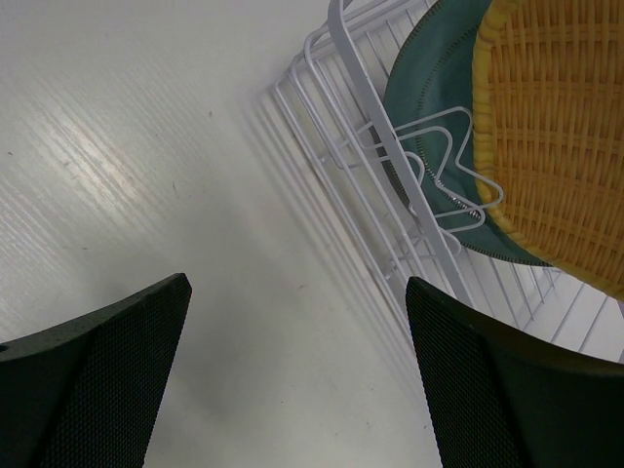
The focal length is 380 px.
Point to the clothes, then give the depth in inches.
I can't tell, because I don't see any clothes.
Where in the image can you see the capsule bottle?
I don't see the capsule bottle anywhere in the frame.
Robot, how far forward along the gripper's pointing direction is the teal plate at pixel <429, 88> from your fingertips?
The remaining forward travel before the fingers are even with the teal plate at pixel <429, 88> is 7.0 inches.
